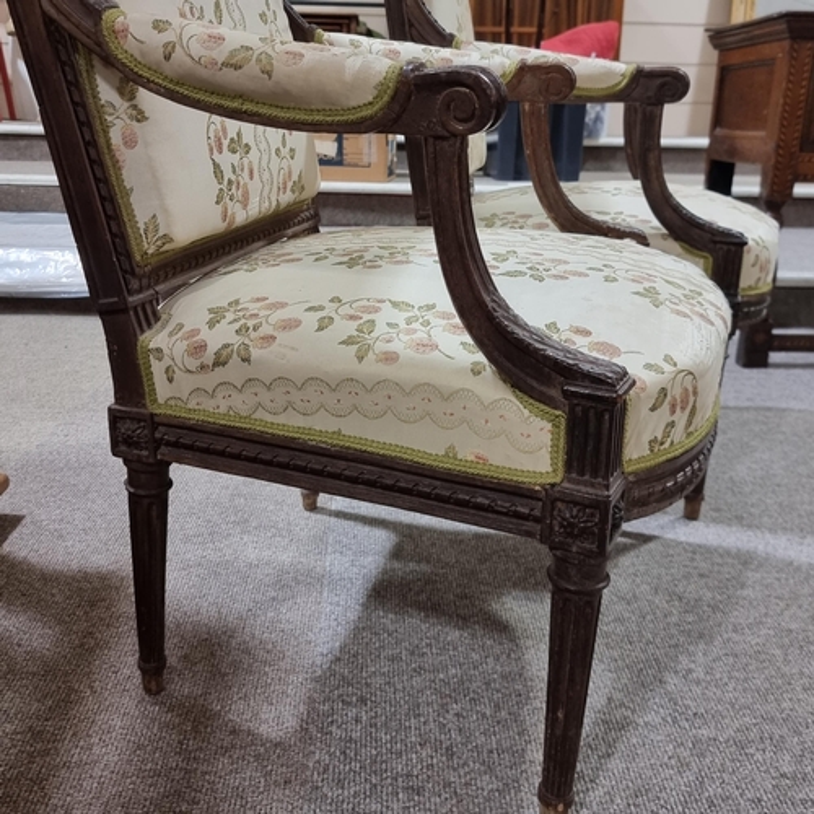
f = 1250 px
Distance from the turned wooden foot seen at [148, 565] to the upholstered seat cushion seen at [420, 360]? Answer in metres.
0.43 meters

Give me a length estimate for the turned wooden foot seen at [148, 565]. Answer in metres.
0.25 meters

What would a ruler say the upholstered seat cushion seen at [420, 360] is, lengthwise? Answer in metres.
0.55 meters

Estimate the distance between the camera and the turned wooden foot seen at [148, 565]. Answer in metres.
1.36 meters

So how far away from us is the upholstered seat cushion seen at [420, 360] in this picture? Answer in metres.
1.12 meters

